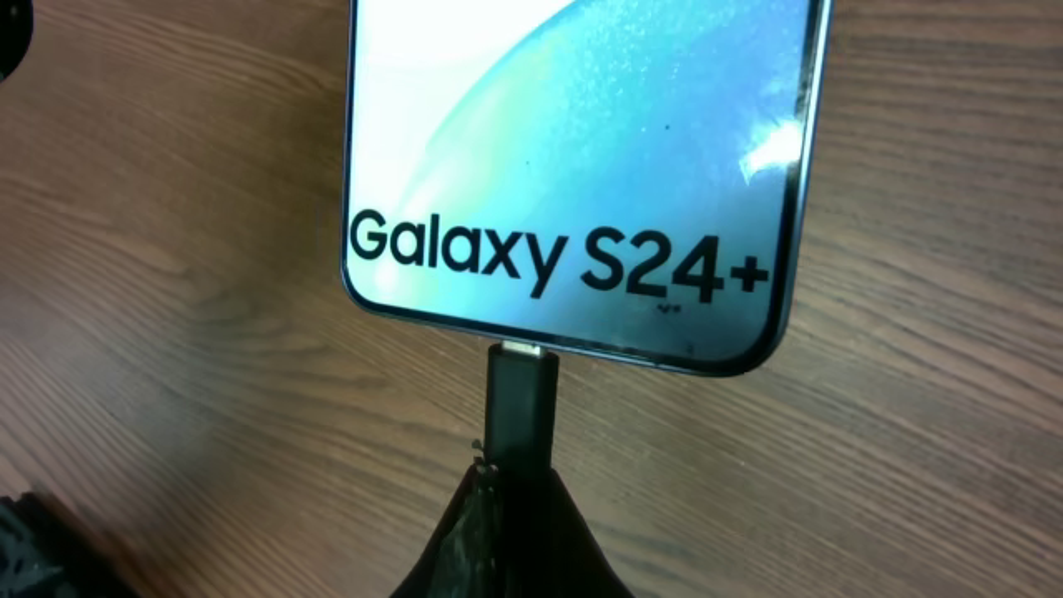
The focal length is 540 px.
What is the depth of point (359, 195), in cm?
8.6
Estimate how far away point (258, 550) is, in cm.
32.5
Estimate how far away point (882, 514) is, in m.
0.22
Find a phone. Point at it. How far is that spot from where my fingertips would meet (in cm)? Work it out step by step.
Where the fingertips would meet: at (525, 494), depth ≈ 9.5 cm
Phone: at (582, 130), depth ≈ 7.2 cm
Forward = object depth - fingertip depth = 7.2 - 9.5 = -2.3 cm
Right of the fingertips ≈ 0.8 cm
Down from the fingertips ≈ -5.7 cm
Straight-line distance = sqrt(forward^2 + right^2 + down^2) = sqrt((-2.3)^2 + 0.8^2 + (-5.7)^2) = 6.2 cm
